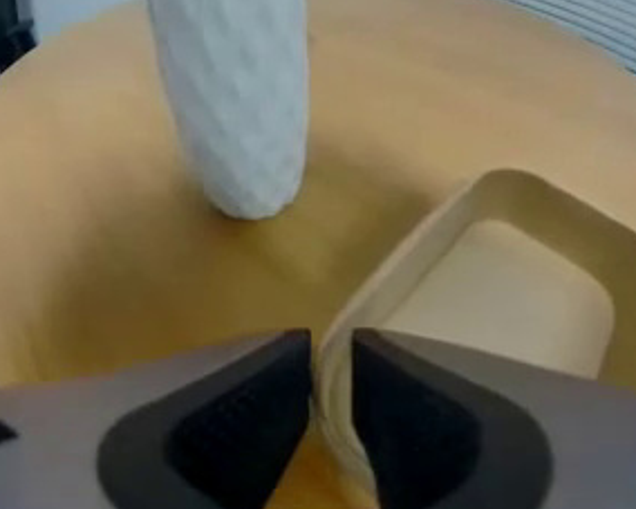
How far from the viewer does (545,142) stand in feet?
0.837

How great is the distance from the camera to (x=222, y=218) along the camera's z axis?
20.0cm

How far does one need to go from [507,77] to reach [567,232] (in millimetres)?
272

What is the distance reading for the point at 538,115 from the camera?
0.280m

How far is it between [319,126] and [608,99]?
37.3cm

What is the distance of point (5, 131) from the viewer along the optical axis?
0.815 feet

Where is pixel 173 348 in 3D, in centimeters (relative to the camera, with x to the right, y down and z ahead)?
(-6.6, 4.5, 15.4)

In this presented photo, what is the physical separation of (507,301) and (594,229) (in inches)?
2.48

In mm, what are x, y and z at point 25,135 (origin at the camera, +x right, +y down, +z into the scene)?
(-275, -94, 244)

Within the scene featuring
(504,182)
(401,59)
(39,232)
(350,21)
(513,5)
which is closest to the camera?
(504,182)

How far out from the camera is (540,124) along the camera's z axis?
27.2 centimetres

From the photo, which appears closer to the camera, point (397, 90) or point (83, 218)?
point (83, 218)

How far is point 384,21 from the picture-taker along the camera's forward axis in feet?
1.395

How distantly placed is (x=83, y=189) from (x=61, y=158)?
54 mm

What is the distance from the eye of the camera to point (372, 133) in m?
0.255

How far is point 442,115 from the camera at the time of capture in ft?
0.896

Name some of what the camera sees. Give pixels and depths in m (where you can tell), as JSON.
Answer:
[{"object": "container", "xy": [547, 288], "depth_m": 0.160}, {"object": "tabletop", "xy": [66, 245]}]

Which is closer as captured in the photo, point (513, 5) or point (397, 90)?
point (397, 90)
